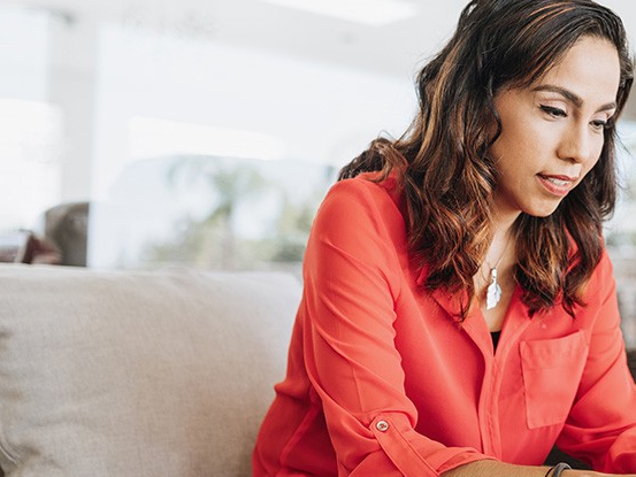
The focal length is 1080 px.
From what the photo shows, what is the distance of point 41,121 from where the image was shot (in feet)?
8.15

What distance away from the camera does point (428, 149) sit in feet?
4.93

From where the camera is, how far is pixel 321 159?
2767 millimetres

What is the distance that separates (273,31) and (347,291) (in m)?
1.47

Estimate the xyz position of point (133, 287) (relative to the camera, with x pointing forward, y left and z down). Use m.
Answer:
(1.76, 0.29, 0.08)

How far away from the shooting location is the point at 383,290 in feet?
4.54

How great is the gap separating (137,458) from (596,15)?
91cm

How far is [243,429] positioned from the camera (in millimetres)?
1704

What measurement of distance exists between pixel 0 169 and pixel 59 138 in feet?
0.47

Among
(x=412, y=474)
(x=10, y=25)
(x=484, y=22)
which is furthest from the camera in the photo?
(x=10, y=25)

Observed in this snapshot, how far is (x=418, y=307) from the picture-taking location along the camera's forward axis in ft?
4.76

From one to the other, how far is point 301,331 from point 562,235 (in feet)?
1.43

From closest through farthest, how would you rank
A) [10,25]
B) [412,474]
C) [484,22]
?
[412,474] < [484,22] < [10,25]

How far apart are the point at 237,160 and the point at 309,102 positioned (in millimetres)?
240

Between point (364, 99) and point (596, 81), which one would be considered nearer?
point (596, 81)

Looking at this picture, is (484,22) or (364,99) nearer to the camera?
(484,22)

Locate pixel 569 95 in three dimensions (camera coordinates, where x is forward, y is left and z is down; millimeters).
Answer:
(1416, -334, -190)

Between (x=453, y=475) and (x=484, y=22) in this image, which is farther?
(x=484, y=22)

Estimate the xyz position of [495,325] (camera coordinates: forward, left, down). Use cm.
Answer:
(156, -26, 13)

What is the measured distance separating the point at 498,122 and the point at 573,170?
0.12 metres

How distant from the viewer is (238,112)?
266 cm

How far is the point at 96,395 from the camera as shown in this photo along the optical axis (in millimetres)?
1630

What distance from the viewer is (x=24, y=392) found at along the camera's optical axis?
63.8 inches
